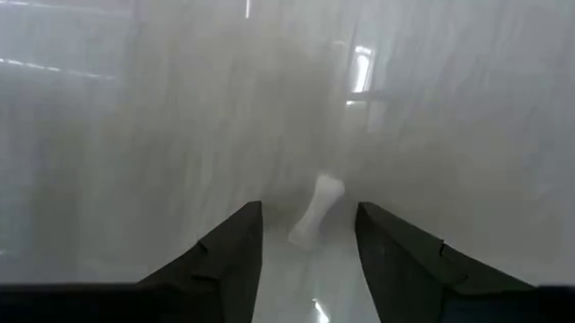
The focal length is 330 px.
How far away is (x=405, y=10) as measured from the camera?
0.285ft

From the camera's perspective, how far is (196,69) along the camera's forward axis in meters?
0.091

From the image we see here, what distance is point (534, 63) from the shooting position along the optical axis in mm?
89

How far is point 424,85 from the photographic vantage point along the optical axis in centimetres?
9.1

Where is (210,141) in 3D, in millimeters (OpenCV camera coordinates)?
(-22, -6, 95)

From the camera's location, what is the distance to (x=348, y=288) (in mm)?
103

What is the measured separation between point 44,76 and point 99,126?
0.81 inches

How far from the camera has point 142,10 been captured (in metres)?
0.088

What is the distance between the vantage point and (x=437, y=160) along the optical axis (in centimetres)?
9.5

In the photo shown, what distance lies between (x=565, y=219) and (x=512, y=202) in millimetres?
17

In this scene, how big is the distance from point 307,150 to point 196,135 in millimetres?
32

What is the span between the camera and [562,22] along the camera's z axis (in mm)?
87

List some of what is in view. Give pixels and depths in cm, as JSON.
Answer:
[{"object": "little white bone", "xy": [318, 208], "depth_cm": 9.8}]

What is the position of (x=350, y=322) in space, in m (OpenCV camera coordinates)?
(0.020, 0.052, 0.106)

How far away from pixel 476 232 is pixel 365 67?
0.059m
